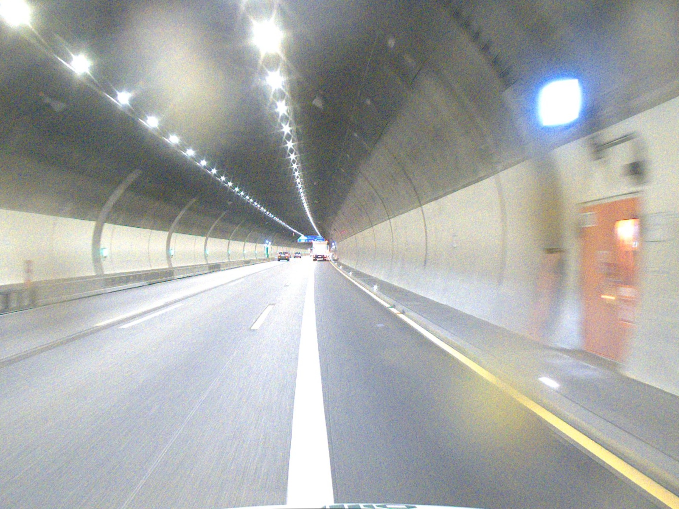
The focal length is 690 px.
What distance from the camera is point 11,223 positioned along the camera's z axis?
2860cm

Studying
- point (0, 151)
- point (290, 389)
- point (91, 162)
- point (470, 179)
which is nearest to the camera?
point (290, 389)

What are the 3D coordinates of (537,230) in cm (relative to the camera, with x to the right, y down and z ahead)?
(356, -41, 1242)

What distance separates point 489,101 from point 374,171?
57.6ft

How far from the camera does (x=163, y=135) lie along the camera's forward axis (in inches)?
1429

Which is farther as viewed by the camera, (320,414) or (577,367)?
(577,367)

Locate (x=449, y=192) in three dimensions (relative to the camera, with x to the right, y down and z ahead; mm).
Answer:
(3089, -1674, 19341)

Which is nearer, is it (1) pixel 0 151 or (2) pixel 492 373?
(2) pixel 492 373

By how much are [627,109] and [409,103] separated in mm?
9633

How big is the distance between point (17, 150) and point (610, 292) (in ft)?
76.1

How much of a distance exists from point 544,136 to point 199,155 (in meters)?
36.9

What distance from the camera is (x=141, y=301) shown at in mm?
20882

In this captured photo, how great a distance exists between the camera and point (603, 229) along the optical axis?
9.59m

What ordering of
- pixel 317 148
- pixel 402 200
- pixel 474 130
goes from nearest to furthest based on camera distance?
pixel 474 130 < pixel 402 200 < pixel 317 148

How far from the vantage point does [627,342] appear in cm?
890

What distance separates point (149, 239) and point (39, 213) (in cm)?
2189

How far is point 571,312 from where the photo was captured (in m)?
10.3

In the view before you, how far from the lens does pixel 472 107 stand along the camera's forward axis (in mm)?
13807

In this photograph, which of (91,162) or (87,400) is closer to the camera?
(87,400)

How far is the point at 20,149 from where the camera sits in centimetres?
2595

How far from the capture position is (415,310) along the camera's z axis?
1731 centimetres

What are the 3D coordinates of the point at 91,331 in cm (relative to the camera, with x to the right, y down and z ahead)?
(-481, 141, 1319)

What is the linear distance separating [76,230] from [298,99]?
52.9 ft
